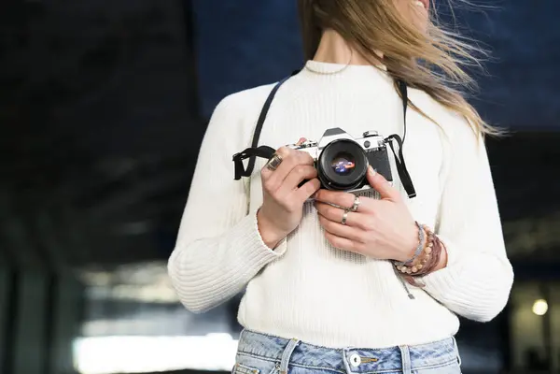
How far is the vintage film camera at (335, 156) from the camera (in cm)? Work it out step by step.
Endpoints: (289, 146), (386, 146)
True size ≈ 12.4 cm
Size in pixels = 386 − 289 = 97 px
Focal length ≈ 1420 px
Distance = focal length × true size / size in pixels = 1420 × 12.4 / 97 = 181.5 cm
